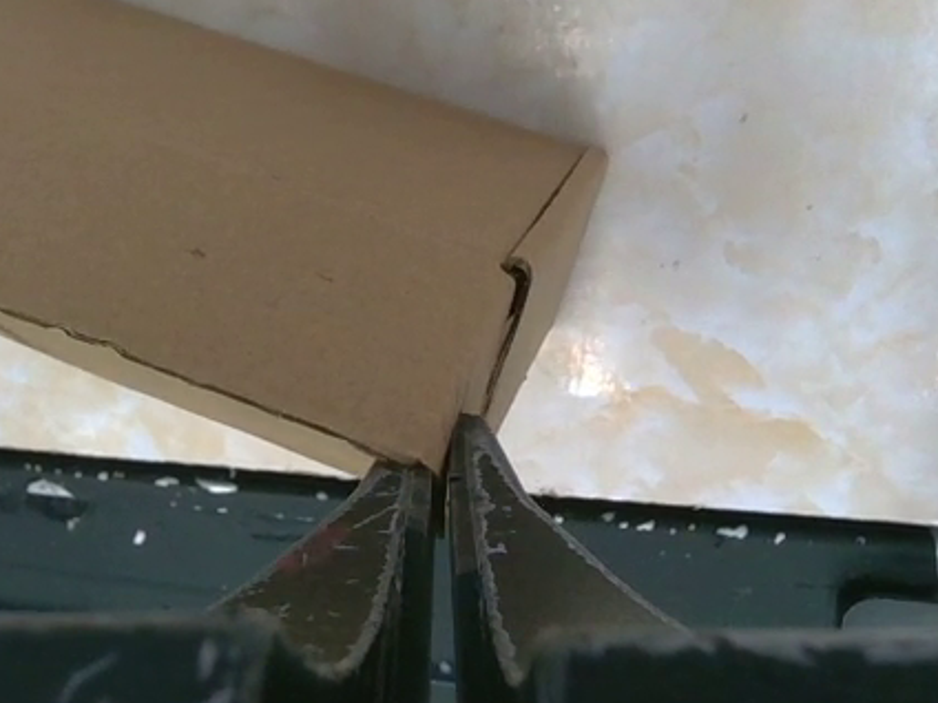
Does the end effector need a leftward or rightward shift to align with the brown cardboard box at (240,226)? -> left
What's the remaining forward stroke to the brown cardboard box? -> 1.1 inches
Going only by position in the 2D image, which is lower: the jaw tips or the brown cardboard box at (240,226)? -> the jaw tips
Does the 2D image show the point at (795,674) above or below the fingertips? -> below
